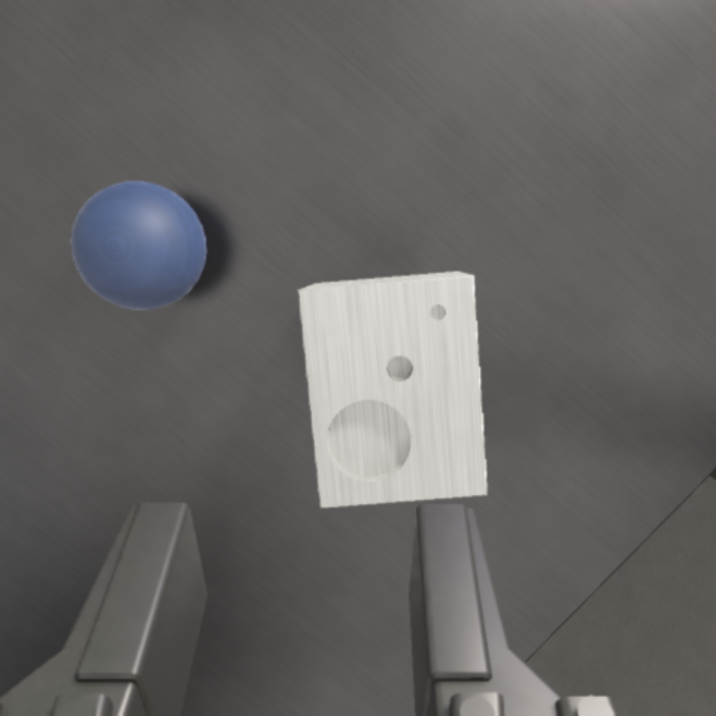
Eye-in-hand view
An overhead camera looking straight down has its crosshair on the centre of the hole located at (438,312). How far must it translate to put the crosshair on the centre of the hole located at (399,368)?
about 1.1 inches

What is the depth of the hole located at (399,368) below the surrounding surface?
about 0.4 inches

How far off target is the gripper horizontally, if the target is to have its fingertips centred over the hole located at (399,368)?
about 0.8 inches

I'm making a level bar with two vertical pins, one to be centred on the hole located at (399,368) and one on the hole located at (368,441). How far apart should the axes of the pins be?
about 1.3 inches

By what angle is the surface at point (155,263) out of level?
about 35°

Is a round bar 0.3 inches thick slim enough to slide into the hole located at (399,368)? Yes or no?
yes

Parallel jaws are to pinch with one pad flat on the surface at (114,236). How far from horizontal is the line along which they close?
about 82°

